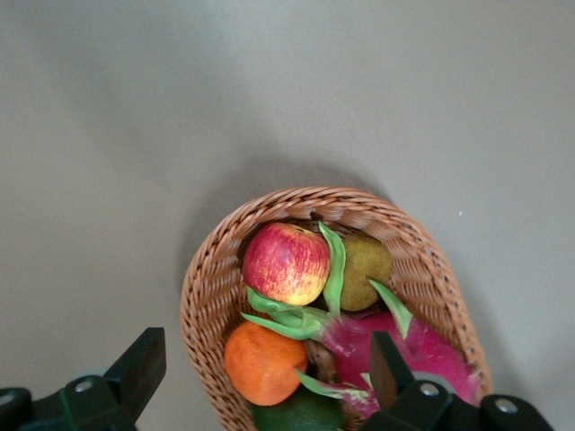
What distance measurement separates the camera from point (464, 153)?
33.3cm

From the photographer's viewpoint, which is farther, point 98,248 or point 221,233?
point 98,248

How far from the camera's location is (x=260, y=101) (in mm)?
330

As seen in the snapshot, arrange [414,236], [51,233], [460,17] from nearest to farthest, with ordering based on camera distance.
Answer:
[414,236] < [460,17] < [51,233]

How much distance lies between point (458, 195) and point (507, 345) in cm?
17.5

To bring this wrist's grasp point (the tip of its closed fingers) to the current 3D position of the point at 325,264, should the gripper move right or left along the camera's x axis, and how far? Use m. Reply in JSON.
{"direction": "right", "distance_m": 0.039}

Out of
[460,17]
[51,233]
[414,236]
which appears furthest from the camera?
[51,233]

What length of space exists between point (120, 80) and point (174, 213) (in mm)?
136

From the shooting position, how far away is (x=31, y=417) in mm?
98

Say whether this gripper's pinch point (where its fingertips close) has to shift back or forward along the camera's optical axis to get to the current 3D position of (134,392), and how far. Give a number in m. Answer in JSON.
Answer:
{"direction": "back", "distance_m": 0.043}

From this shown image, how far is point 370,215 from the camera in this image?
284 millimetres

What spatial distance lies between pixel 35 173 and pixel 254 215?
0.242 meters

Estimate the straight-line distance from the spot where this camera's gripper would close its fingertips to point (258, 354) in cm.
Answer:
14.5

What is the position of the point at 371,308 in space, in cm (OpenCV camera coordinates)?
(7.4, 8.1, 31.9)

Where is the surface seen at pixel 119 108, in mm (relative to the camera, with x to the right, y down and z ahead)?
(-166, -108, 335)

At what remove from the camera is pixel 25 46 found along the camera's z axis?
0.325 metres

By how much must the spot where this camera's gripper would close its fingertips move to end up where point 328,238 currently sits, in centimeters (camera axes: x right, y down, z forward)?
(4.2, -4.7, 12.9)

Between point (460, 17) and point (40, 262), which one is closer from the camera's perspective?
point (460, 17)

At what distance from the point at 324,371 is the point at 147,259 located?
211mm

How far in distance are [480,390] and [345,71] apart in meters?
0.304

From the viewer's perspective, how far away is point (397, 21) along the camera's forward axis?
31.3 cm

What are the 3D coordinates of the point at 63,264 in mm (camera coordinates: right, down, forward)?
(-242, 48, 369)

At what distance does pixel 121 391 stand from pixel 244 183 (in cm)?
25.0

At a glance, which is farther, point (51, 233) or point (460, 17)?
point (51, 233)

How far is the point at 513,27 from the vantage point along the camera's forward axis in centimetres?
31.1

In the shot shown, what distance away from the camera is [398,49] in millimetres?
317

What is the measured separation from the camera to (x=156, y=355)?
0.464ft
